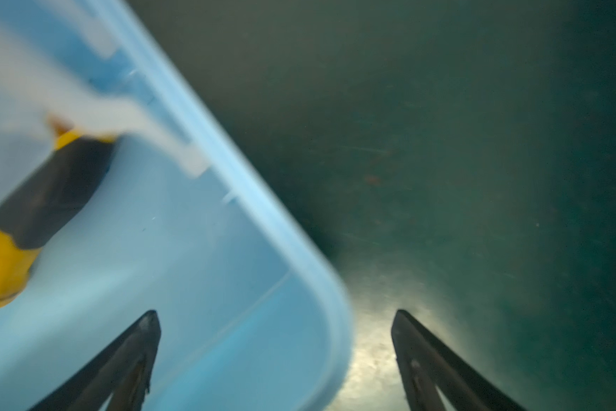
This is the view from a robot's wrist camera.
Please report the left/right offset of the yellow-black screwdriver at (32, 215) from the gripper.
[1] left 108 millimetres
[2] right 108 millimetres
[1] left 108 millimetres
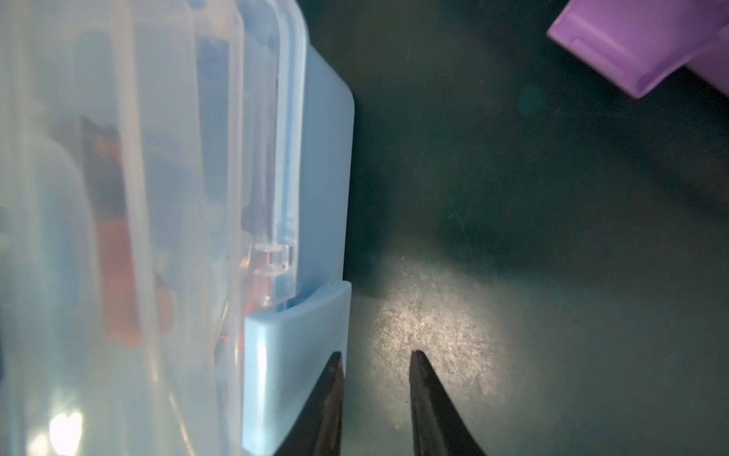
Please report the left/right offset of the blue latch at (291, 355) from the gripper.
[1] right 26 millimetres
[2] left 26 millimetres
[2] left 26 millimetres
